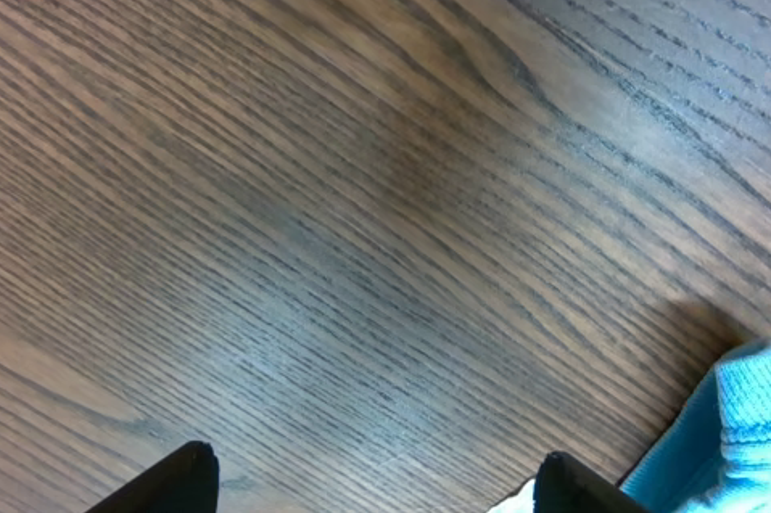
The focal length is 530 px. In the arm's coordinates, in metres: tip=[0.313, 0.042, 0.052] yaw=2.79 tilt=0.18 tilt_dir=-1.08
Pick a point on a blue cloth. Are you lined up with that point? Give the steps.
Blue cloth: pixel (762, 475)
Going straight down, the gripper lands at: (405, 335)
Offset right in the image ≈ 0.090 m
Offset up in the image ≈ -0.021 m
Image right, in the arm's axes = (cos(yaw), sin(yaw)) = (cos(2.79), sin(2.79)) = (-0.939, 0.344)
Image up, in the arm's axes = (-sin(yaw), cos(yaw)) = (-0.344, -0.939)
Move = offset right · image right + offset up · image up = 0.090 · (-0.939, 0.344) + (-0.021) · (-0.344, -0.939) = (-0.077, 0.051) m
Goal = tip + move = (0.313, 0.042) + (-0.077, 0.051) = (0.236, 0.093) m
Distance to move = √((-0.077)² + 0.051²) = 0.092 m
Lined up (within 0.02 m)? 0.092 ≥ 0.02, so no
